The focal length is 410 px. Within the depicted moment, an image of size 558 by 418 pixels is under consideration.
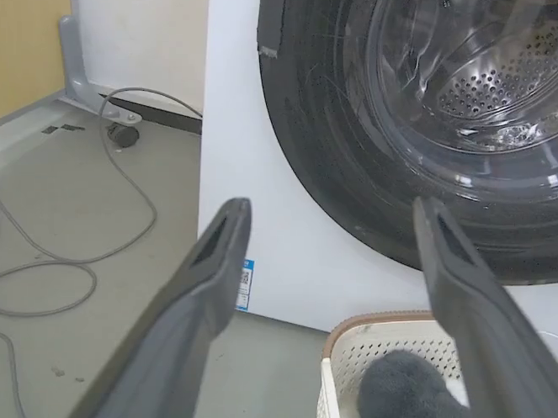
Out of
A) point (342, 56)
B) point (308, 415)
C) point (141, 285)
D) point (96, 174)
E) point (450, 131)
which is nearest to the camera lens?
point (342, 56)

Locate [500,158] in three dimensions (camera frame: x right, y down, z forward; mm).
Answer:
(255, -58, 445)

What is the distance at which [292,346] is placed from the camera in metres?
0.66

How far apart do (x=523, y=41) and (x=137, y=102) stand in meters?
0.97

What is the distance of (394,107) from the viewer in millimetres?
440

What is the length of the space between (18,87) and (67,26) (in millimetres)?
179

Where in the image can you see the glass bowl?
[537,44]

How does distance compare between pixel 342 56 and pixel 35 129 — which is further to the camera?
pixel 35 129

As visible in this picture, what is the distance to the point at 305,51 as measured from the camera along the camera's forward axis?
369mm

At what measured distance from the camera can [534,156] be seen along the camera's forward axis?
0.43 m

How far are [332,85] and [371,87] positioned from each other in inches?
2.21

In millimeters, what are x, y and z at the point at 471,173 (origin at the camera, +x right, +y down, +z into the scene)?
(226, -41, 458)

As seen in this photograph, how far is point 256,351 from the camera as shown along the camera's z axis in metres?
0.64

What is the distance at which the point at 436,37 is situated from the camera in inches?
15.63

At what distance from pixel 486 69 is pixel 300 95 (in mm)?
202

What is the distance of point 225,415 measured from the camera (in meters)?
0.57

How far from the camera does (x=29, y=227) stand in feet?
2.61

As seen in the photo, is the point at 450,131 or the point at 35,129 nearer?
the point at 450,131
